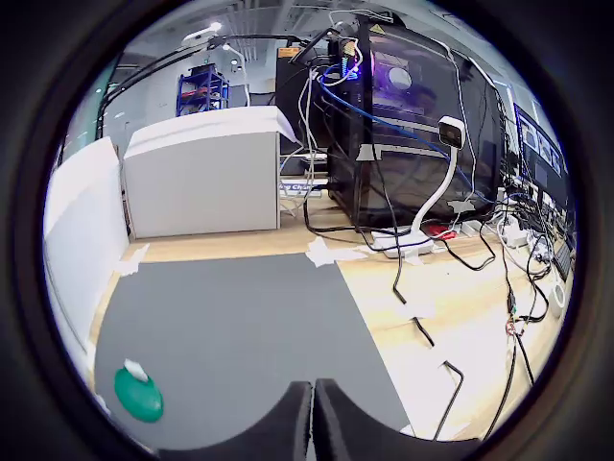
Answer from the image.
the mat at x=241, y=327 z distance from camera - 0.298 m.
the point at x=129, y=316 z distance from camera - 0.278 m.
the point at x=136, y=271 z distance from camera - 0.379 m.
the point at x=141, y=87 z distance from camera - 2.859 m.
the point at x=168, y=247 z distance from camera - 0.457 m.
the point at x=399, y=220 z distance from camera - 0.533 m.
